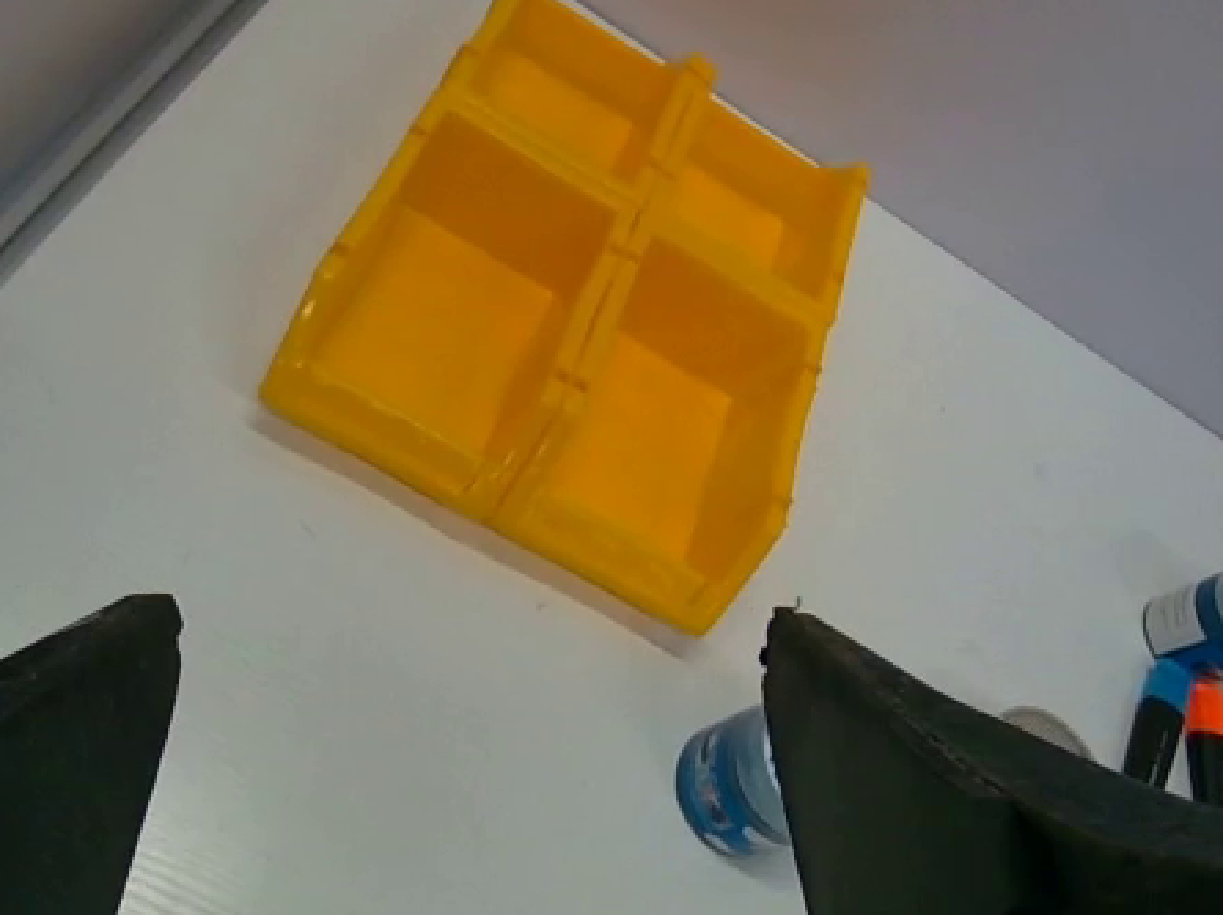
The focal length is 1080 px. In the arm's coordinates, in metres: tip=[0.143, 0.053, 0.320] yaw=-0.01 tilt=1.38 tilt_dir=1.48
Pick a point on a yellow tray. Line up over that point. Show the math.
Yellow tray: at (592, 311)
Going straight down, the gripper lands at: (163, 905)
Gap right in the image ≈ 0.145 m
Gap up in the image ≈ 0.266 m
Image right, in the arm's axes = (cos(yaw), sin(yaw)) = (cos(-0.01), sin(-0.01)) = (1.000, -0.010)
Image up, in the arm's axes = (-sin(yaw), cos(yaw)) = (0.010, 1.000)
Move = gap right × image right + gap up × image up = 0.145 × (1.000, -0.010) + 0.266 × (0.010, 1.000) = (0.148, 0.265) m
New position = tip + move = (0.143, 0.053) + (0.148, 0.265) = (0.291, 0.318) m
Length of the move = √(0.148² + 0.265²) = 0.304 m
Lined up before moving (within 0.02 m)? 0.304 ≥ 0.02, so no
